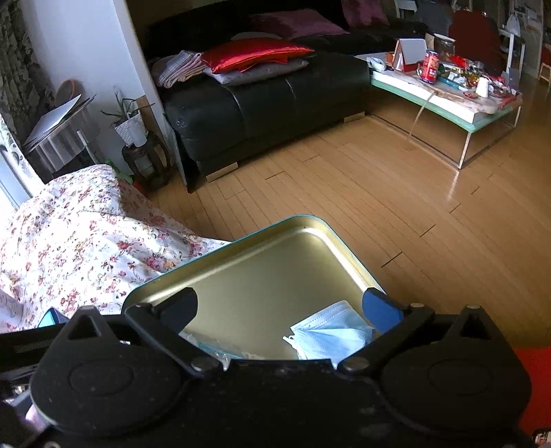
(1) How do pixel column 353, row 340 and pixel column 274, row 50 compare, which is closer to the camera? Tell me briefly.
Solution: It's pixel column 353, row 340.
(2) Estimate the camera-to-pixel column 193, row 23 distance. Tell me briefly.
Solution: That's 144.4 centimetres.
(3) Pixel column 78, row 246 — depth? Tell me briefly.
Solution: It's about 39.0 centimetres away.
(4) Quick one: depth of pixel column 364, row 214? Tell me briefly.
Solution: Roughly 82.7 centimetres from the viewpoint.
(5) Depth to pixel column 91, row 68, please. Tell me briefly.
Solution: About 71.1 centimetres from the camera.
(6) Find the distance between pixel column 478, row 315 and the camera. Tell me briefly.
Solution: Its depth is about 6.8 centimetres.
